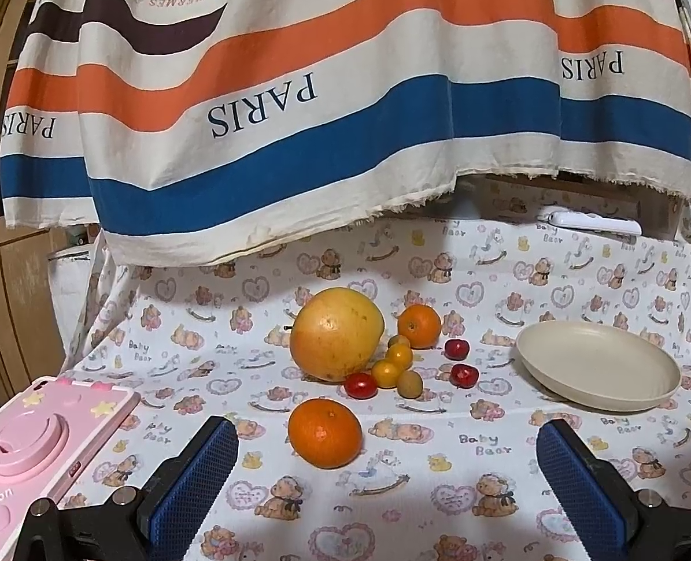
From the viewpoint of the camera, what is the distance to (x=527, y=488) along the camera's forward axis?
0.576 feet

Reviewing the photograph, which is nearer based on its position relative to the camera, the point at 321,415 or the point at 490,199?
the point at 321,415

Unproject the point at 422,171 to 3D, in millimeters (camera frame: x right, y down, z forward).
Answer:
(65, -96, 293)

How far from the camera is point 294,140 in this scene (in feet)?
1.14

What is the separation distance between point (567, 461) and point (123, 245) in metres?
0.42

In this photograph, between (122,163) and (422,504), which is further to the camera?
(122,163)

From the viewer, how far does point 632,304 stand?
39.7 centimetres

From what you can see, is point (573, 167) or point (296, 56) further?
point (573, 167)

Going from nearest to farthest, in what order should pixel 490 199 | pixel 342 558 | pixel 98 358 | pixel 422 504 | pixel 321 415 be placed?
pixel 342 558 < pixel 422 504 < pixel 321 415 < pixel 98 358 < pixel 490 199

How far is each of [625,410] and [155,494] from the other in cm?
33.2

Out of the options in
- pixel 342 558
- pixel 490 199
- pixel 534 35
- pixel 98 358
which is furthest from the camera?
pixel 490 199

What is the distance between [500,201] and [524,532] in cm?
46.2

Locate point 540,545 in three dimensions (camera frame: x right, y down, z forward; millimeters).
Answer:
(104, 144, 131)

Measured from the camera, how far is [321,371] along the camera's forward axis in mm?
305

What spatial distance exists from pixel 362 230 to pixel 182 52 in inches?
13.16

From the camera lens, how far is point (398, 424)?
10.27 inches

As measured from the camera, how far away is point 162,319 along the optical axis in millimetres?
431

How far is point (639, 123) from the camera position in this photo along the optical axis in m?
0.29

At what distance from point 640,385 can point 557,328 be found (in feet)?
0.45

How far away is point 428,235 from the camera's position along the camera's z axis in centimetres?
40.3

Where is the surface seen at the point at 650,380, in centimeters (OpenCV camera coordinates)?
(32.3, 9.9, 26.1)

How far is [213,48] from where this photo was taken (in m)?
0.30

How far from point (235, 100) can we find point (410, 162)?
0.20 m
